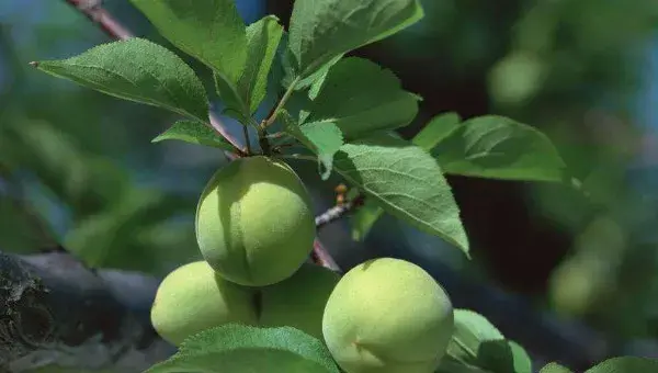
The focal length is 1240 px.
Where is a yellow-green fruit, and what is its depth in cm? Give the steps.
Position in the image: (256, 222)
Endpoints: (254, 157), (256, 285)
Size in the image = √((256 − 254)² + (285 − 157)²) = 128 px
Physical size ≈ 3.8 cm
Depth = focal length × physical size / size in the image = 1240 × 3.8 / 128 = 36.8 cm
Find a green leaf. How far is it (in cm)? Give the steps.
Position in the image: (136, 75)
Endpoints: (33, 64), (204, 92)
Size in the image = √((204 − 33)² + (92 − 64)²) = 173 px
Physical size ≈ 5.1 cm
Depth = focal length × physical size / size in the image = 1240 × 5.1 / 173 = 36.6 cm
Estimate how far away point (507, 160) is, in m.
0.459
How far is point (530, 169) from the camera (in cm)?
46.2
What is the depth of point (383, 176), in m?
0.377
